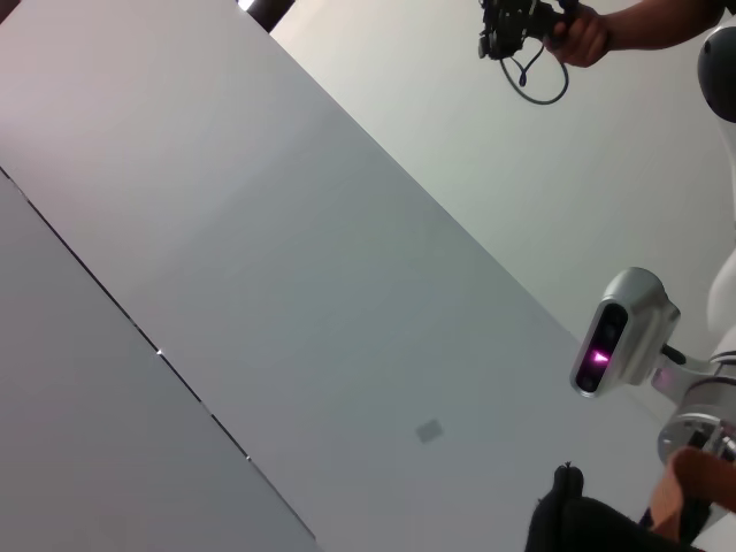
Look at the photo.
Query: Tell me the distance from the camera to point (289,145). (Unit: inches) Digits only.
Result: 36.1
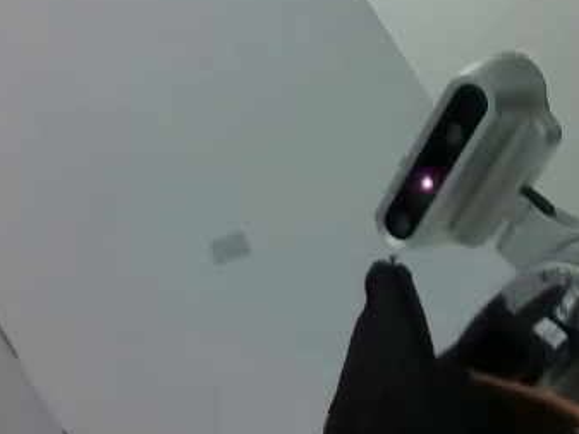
Query: Tell me the distance from the camera to point (349,160). (Unit: inches) Digits only.
Result: 32.6
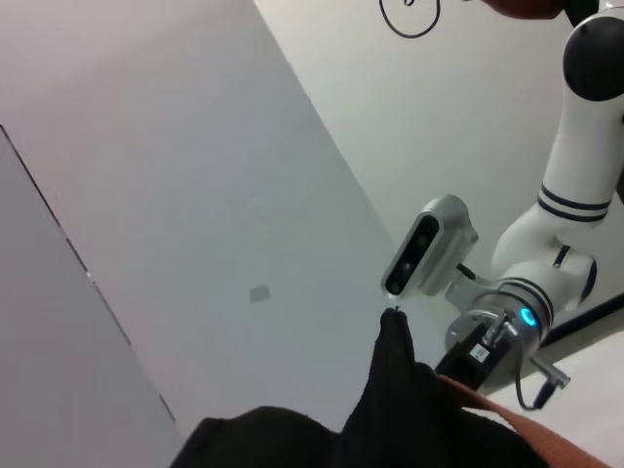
Query: Tell me the distance from the camera to point (526,142). (Unit: inches) Digits only.
Result: 70.4
